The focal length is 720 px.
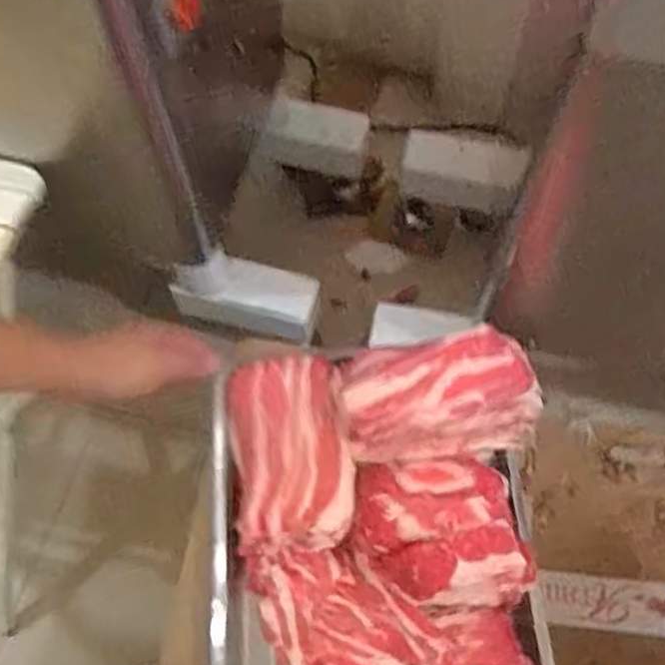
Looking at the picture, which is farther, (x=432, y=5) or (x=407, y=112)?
(x=407, y=112)

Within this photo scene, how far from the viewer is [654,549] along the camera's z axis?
1105mm

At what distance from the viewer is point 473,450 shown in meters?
0.80

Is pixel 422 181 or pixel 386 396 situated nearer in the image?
pixel 386 396

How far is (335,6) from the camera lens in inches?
57.43

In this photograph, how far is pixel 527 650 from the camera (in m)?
0.72

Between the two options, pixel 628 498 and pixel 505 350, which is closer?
pixel 505 350

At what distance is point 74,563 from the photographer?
1103 millimetres

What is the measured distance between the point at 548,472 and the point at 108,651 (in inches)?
28.46

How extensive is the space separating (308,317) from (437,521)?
43.4cm

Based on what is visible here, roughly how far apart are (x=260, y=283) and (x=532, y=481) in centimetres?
54.4

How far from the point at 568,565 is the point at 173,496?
63.3 centimetres

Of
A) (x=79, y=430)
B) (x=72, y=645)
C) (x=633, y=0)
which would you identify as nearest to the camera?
(x=633, y=0)

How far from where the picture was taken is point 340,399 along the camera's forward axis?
766mm

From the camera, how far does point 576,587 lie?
107.7 centimetres

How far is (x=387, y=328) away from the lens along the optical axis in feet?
3.49

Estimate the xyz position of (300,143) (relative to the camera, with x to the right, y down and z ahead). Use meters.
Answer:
(-0.054, -0.325, 1.269)

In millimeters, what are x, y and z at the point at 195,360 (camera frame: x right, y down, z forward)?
(-116, 25, 620)

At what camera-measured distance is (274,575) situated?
0.77m

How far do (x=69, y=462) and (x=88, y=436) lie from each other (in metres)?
0.05

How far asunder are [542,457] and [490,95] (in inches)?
32.24

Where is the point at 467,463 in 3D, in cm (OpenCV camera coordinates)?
(15.4, 14.9, 80.2)

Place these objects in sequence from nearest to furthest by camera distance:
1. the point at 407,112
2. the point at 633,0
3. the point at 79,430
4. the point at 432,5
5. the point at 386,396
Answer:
1. the point at 633,0
2. the point at 386,396
3. the point at 79,430
4. the point at 432,5
5. the point at 407,112
